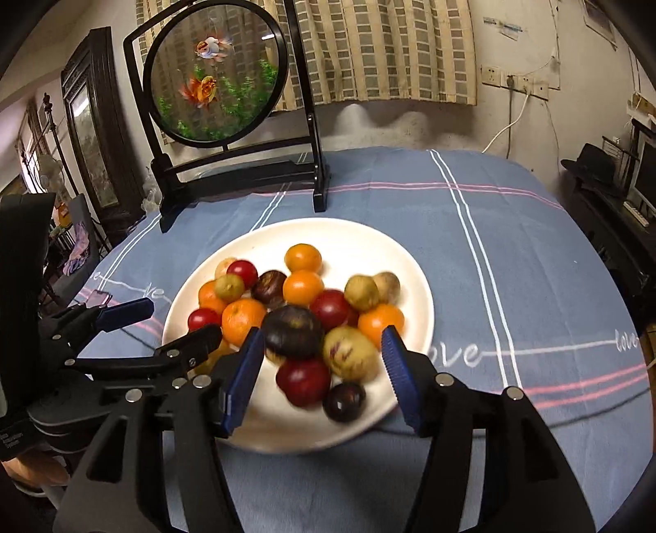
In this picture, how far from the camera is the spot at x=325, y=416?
It's about 16.0 cm away.
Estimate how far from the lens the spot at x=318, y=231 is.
I'd say 29.6 cm.
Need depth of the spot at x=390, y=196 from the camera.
36.4 cm from the camera.
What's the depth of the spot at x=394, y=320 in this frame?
The depth is 18.3 cm.
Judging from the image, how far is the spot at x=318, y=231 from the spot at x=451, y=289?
Best guess: 16.3 cm.
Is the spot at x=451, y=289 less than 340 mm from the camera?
yes
